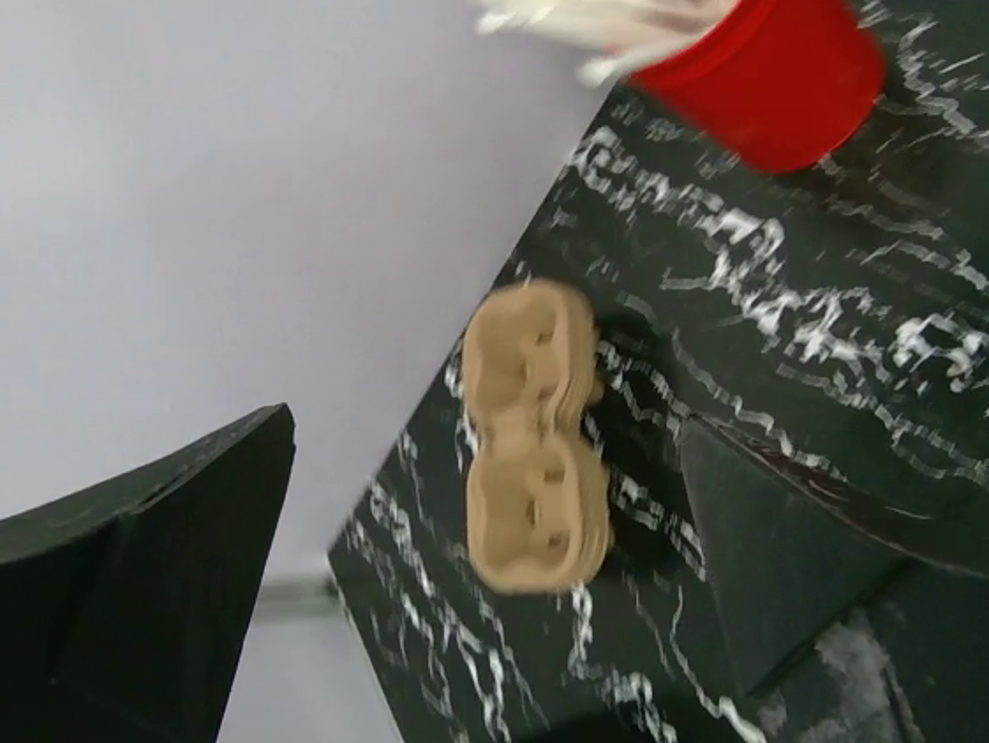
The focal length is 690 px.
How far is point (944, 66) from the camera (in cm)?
39.3
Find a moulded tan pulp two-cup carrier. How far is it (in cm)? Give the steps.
Location: (538, 526)
Edge pixels: (530, 281), (541, 590)
Size in pixels = √((541 − 530)² + (590 − 281)²) = 309 px
Real size ≈ 21.5 cm
Depth = focal length × real size / size in pixels = 690 × 21.5 / 309 = 48.0 cm
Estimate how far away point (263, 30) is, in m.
0.420
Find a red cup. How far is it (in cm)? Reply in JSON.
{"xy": [785, 76], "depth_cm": 37.1}
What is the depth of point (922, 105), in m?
0.398
